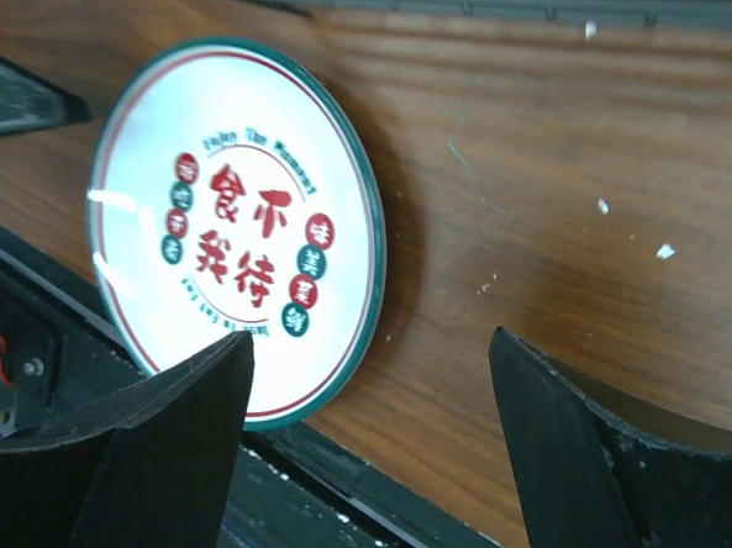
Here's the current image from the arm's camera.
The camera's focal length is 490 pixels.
Operator: Give the depth of the spot at 468,514 relative to the camera.
Robot: From the lens, the spot at 468,514 is about 0.229 meters away.
Operator: How much farther off is the spot at 203,468 than the spot at 77,423?
Robot: In this image, the spot at 203,468 is behind the spot at 77,423 by roughly 0.028 meters.
Operator: Depth reading at the spot at 569,441?
Robot: The estimated depth of the spot at 569,441 from the camera is 0.087 meters.
